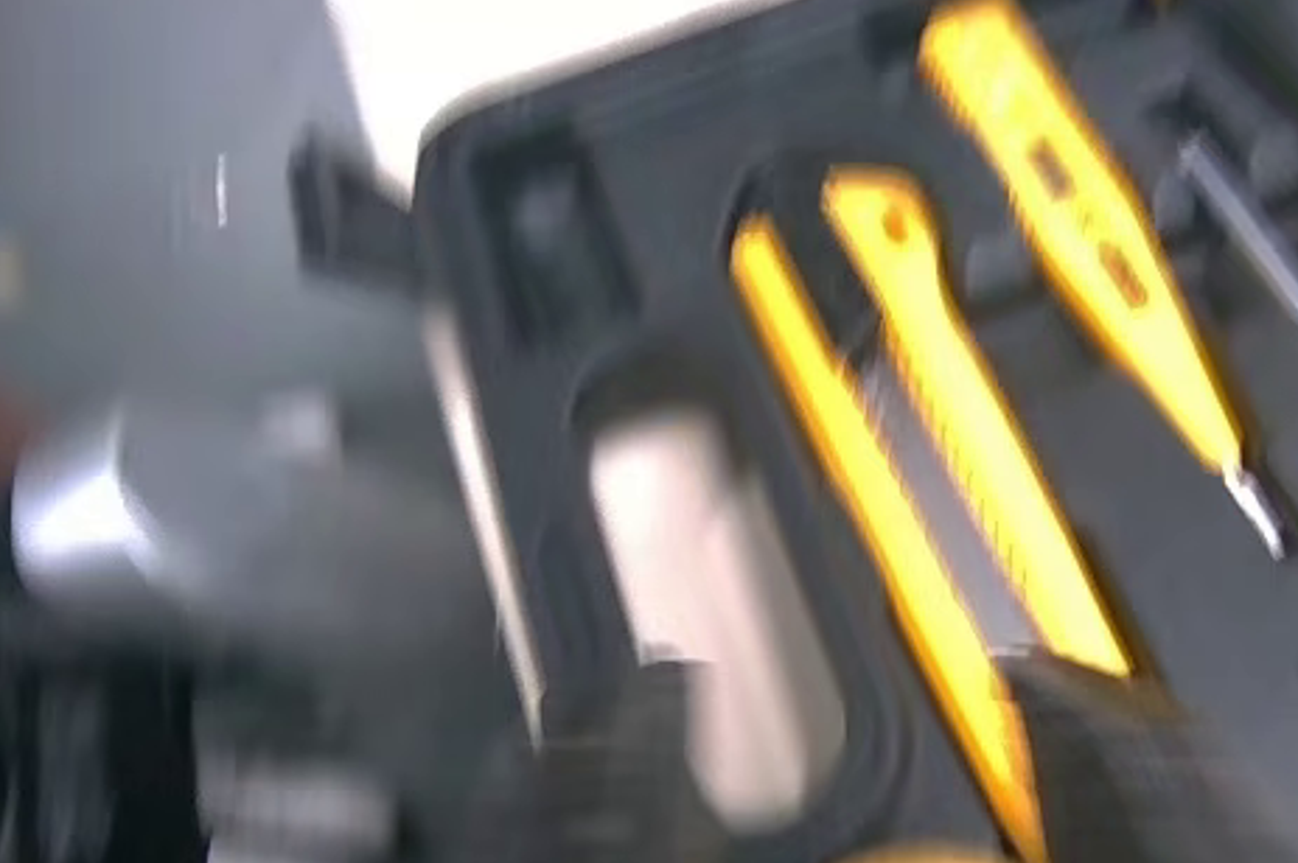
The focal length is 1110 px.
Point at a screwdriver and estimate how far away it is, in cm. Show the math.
Position in the image: (1083, 217)
Opposite edges: (1069, 307), (1160, 252)
Size in the image = sqrt((1160 - 1069)**2 + (307 - 252)**2) = 106 px
Real size ~ 1.7 cm
Distance from the camera = focal length * real size / size in the image = 1110 * 1.7 / 106 = 17.8 cm
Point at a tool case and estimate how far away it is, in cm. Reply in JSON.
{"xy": [559, 245], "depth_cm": 21.9}
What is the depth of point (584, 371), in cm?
18.6
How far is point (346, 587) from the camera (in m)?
0.409
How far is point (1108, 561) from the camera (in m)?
0.165
